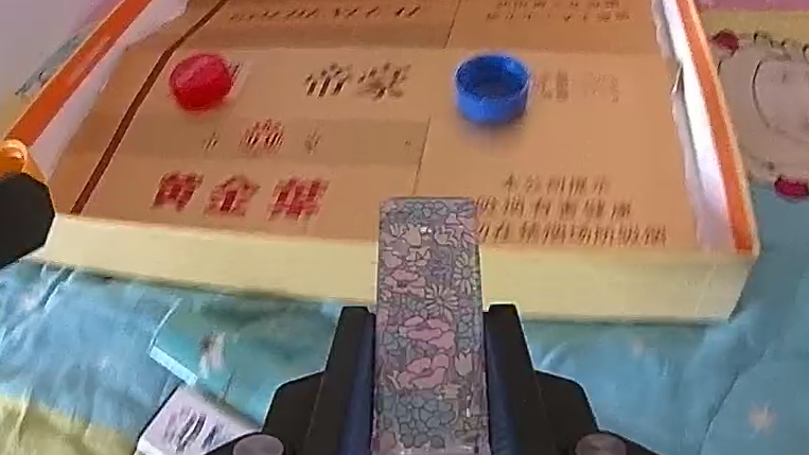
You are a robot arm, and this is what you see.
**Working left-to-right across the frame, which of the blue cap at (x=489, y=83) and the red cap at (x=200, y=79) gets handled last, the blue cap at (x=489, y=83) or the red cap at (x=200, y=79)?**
The blue cap.

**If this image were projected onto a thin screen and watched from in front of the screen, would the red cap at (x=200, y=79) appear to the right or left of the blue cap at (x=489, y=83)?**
Left.

